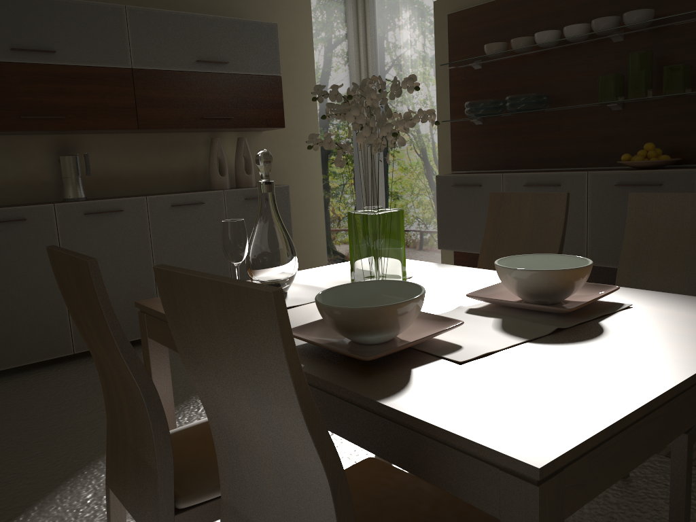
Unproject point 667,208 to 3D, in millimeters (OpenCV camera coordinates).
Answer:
(1031, -170, 1948)

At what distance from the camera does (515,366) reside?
1097 millimetres

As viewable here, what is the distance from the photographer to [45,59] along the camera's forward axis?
3621 mm

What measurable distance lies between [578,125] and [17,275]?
366cm

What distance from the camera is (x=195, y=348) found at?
3.30 feet

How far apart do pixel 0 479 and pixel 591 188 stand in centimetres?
334

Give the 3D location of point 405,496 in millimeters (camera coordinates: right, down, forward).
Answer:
(119, 486, 1245)

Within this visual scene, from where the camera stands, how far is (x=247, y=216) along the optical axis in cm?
458

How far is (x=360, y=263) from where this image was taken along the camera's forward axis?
1.61 meters

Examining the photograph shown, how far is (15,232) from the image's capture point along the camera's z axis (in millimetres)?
3607

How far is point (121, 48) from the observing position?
389 centimetres

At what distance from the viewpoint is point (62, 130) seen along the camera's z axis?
373cm

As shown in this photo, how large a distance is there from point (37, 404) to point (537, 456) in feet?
10.2

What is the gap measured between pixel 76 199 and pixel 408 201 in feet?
9.29

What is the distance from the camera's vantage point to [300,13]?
16.7 feet

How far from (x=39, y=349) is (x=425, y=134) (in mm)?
3418

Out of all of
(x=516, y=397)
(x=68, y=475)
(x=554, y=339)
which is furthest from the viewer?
(x=68, y=475)

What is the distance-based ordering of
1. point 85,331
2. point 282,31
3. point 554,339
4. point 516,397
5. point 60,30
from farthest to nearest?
point 282,31
point 60,30
point 85,331
point 554,339
point 516,397

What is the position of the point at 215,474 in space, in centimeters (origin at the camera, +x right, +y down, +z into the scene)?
(-31, 49, 139)

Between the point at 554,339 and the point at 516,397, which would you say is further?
the point at 554,339

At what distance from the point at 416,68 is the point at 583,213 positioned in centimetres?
224

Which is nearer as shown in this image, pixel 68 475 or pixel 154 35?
pixel 68 475

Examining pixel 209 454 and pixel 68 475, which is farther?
pixel 68 475
